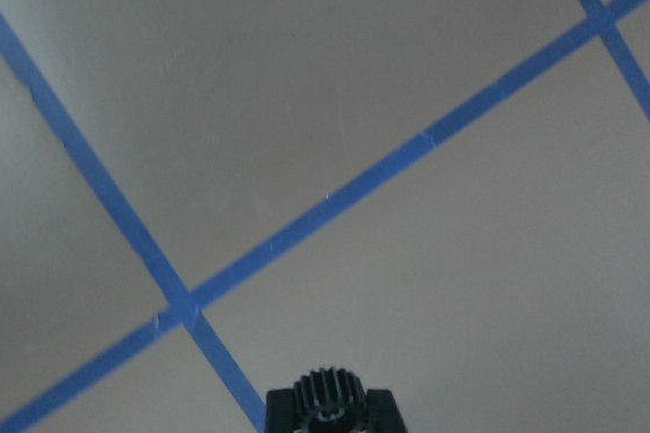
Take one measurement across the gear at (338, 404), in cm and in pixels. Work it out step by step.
Physical size ~ 1.9 cm
Edge pixels: (296, 408), (365, 403)
Apparent size = sqrt((365 - 296)**2 + (408 - 403)**2) = 69 px
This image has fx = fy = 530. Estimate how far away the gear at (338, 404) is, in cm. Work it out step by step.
Distance = focal length * physical size / apparent size = 530 * 1.9 / 69 = 14.6 cm
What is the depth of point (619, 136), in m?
0.260
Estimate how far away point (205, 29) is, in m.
0.242
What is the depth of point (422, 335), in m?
0.255
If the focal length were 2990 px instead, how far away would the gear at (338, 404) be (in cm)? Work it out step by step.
Distance = focal length * physical size / apparent size = 2990 * 1.9 / 69 = 82.3 cm
